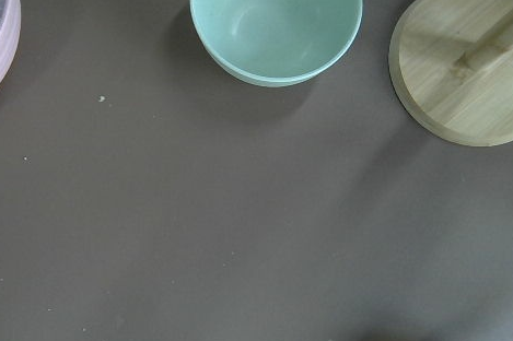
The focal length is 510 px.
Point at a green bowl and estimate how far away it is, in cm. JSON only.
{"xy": [276, 10], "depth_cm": 44.1}
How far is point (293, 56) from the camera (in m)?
0.435
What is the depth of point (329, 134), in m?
0.435
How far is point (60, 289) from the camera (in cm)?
41.1
